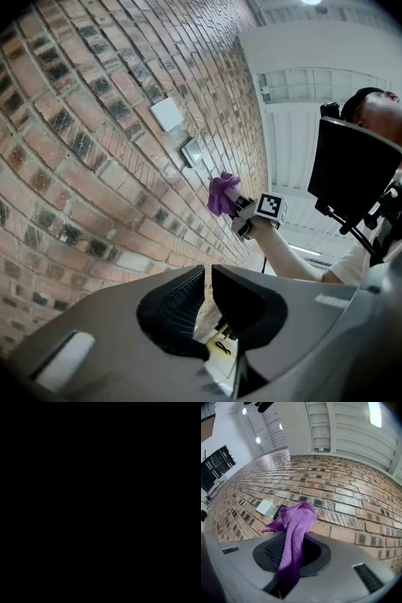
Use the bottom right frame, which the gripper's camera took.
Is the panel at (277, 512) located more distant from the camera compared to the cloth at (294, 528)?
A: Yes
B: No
A
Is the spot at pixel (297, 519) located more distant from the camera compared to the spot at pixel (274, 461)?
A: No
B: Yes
A
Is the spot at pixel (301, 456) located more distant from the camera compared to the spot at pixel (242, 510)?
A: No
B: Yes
B
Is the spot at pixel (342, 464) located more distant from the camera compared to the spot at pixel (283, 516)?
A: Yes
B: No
A
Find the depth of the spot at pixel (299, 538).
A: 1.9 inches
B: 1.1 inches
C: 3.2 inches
C
